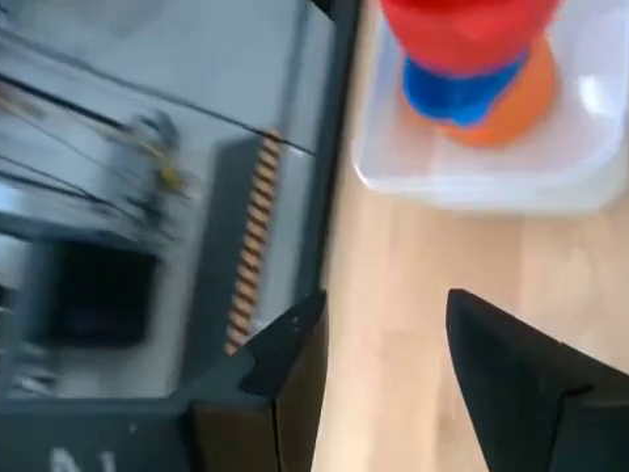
Q: Where would you grab the orange cup @ (524,106), its left or right side, to pull it out toward the nearest side edge of the image?
(A) right (B) left
A: (A)
Q: Splitting the image down the middle and listing items per half, on which half's list, right or left, does the orange cup @ (524,106) not appear?
(A) left (B) right
A: (A)
